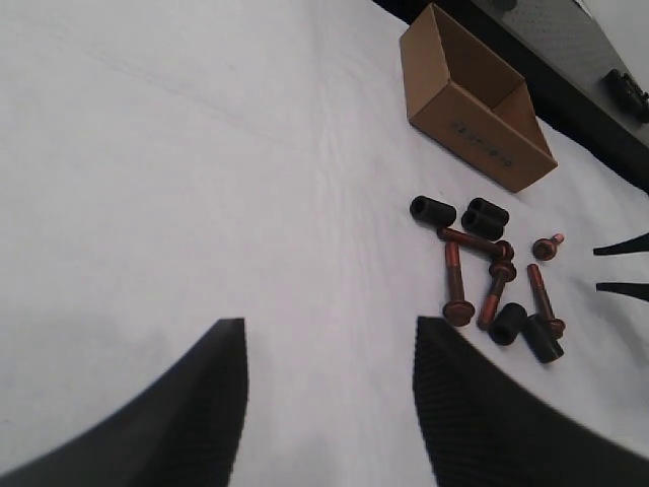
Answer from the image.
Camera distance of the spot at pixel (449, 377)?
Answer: 9.2 centimetres
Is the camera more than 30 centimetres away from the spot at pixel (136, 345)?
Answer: no
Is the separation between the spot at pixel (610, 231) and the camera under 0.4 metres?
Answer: no
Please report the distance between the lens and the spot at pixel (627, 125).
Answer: 77.1 centimetres
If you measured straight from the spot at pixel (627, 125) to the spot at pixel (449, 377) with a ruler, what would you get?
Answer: 82.6 centimetres
